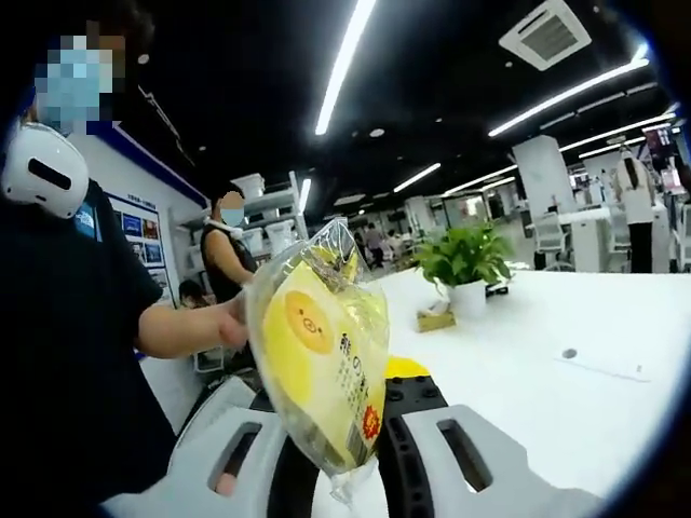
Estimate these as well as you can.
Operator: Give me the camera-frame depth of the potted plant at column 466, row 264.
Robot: Around 0.634 m.
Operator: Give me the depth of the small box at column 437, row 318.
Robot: Around 0.694 m.
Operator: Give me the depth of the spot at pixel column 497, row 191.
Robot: Around 4.429 m.
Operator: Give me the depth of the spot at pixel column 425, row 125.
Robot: Around 3.053 m.
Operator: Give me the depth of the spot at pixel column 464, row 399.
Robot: Around 0.342 m.
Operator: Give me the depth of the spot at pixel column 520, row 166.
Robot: Around 3.899 m.
